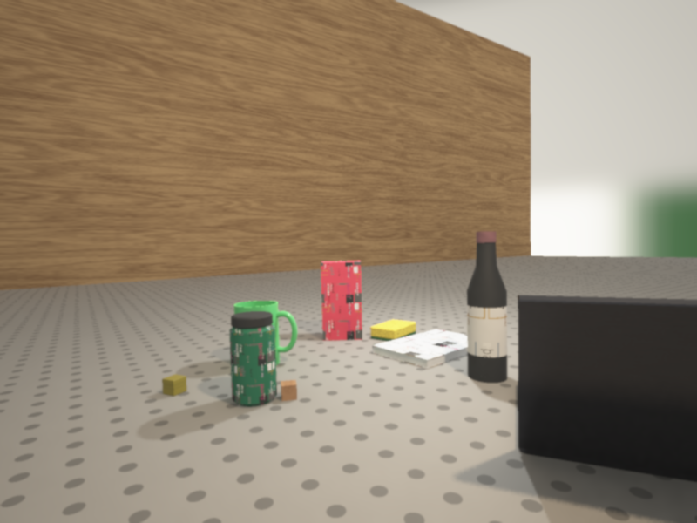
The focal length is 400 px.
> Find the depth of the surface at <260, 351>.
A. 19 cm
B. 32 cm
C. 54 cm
C
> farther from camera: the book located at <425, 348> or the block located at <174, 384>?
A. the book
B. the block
A
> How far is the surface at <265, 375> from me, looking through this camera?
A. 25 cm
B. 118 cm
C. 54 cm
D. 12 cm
C
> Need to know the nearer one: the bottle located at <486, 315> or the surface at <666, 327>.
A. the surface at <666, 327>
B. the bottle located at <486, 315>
A
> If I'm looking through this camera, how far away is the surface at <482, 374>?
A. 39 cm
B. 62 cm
B
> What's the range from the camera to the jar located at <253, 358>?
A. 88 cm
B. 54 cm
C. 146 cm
B
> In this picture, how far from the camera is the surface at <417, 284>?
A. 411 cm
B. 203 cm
B
